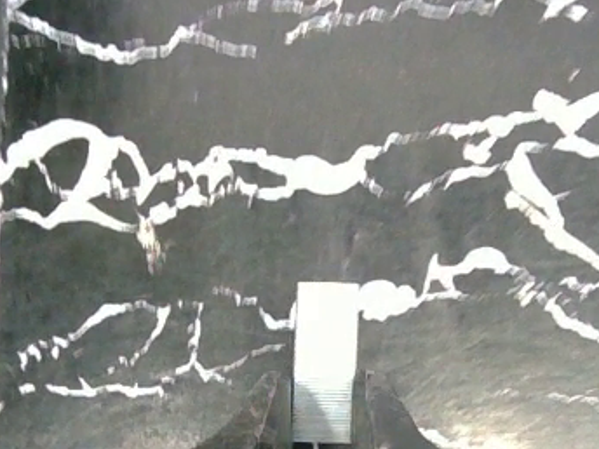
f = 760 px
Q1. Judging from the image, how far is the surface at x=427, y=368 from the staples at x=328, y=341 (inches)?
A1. approx 0.9 inches

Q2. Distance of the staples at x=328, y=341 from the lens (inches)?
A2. I'd say 6.6 inches.

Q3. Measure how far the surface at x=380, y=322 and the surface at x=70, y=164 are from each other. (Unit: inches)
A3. The distance is about 3.3 inches.

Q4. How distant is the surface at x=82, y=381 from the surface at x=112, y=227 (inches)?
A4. ~1.5 inches

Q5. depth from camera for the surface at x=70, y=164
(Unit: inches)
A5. Close to 7.5 inches.

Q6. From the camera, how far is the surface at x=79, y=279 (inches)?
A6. Somewhere near 7.1 inches.

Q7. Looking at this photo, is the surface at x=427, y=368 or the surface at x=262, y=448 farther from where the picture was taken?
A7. The farther one is the surface at x=427, y=368.

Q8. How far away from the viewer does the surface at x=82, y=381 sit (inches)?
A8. Approximately 6.8 inches.

